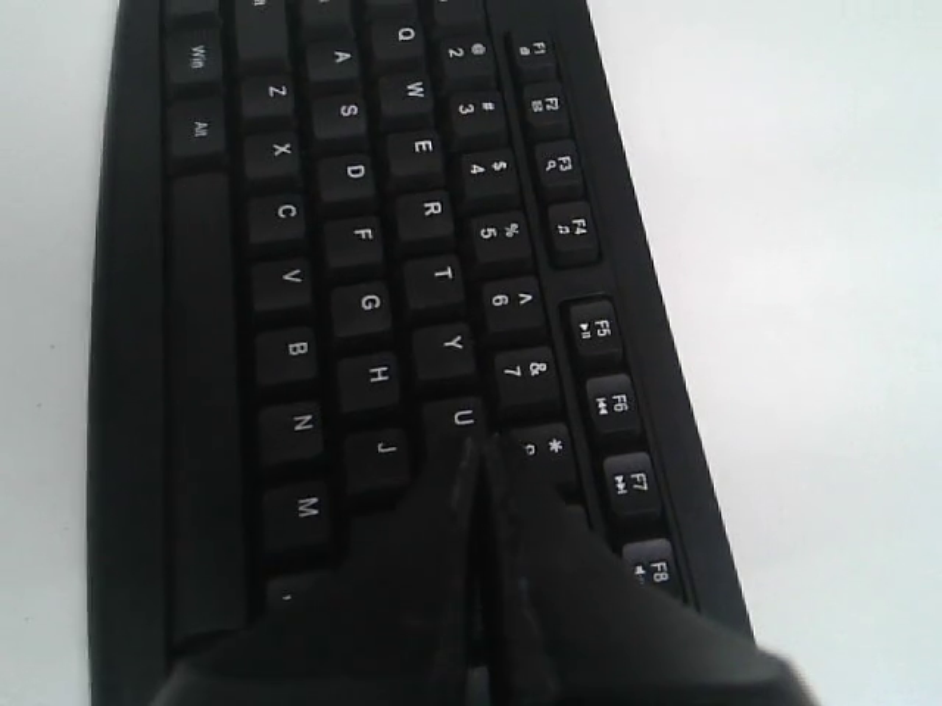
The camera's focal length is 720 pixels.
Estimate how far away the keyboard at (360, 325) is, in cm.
18.1
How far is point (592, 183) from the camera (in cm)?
19.5
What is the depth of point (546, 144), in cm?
19.6
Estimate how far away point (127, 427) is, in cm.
17.3
